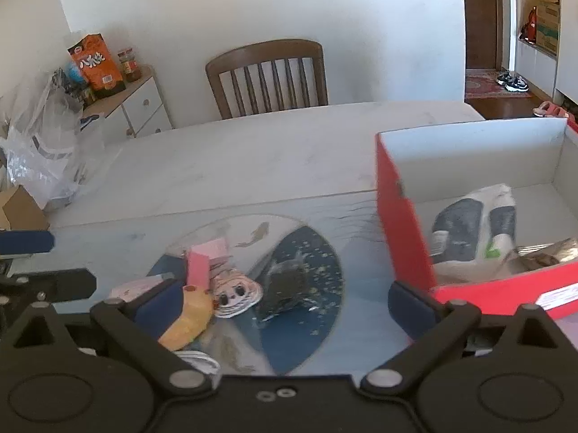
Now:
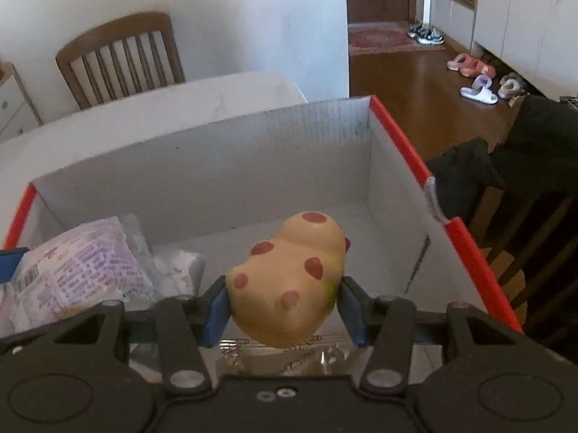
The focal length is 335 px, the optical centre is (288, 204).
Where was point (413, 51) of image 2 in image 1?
[501, 97]
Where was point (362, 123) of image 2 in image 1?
[559, 132]
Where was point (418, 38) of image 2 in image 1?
[506, 85]
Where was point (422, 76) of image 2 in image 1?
hidden
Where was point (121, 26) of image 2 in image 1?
[272, 48]
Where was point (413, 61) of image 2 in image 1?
[502, 107]
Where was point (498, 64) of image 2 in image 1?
[577, 111]
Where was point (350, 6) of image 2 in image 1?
hidden
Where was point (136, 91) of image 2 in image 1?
[280, 108]
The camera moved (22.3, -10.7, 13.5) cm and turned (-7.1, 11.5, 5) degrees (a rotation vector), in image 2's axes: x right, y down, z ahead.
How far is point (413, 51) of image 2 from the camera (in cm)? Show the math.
In image 1: (501, 97)
Lens distortion: too large to triangulate
Estimated depth ≈ 220.4 cm
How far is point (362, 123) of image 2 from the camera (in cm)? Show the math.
In image 1: (559, 132)
Lens distortion: too large to triangulate
Estimated depth ≈ 23.6 cm
